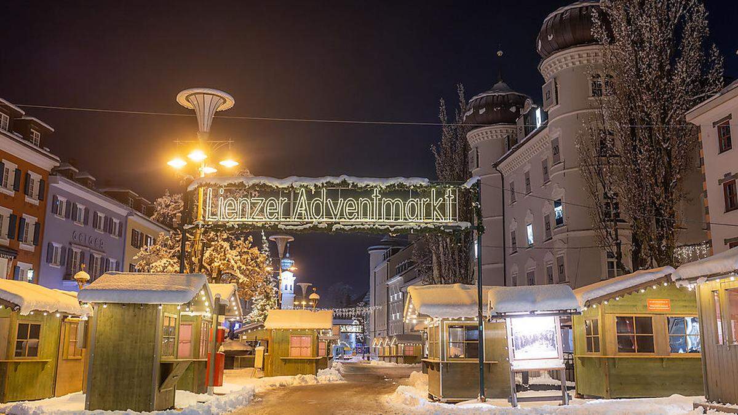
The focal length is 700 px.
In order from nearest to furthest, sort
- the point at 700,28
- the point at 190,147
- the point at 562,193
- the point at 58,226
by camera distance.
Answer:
the point at 190,147 < the point at 700,28 < the point at 562,193 < the point at 58,226

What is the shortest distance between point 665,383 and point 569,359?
11504 mm

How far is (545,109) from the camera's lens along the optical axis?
39.0m

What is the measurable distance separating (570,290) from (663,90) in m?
13.7

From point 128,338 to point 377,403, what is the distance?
24.6ft

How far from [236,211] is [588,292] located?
978cm

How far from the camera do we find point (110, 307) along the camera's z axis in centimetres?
1555

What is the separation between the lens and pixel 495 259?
155 ft

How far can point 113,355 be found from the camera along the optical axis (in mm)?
15453

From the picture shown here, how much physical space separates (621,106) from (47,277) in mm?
34404

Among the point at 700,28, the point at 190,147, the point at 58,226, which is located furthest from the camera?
the point at 58,226

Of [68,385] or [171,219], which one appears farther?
[171,219]

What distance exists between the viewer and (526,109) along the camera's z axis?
44875mm

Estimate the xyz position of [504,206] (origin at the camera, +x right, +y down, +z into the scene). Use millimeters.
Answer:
(9174, -83, 47312)

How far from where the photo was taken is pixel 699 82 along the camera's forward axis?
31781mm

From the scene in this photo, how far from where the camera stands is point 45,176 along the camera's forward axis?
42.8m

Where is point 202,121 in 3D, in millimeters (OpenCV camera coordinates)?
(-4620, -2391, 19422)

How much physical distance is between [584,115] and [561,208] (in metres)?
5.02

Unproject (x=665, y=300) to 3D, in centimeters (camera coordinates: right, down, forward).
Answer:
(817, 257, 1925)

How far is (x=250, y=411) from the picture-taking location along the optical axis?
682 inches

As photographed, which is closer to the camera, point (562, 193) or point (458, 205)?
point (458, 205)

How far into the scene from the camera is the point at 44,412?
15.0 metres
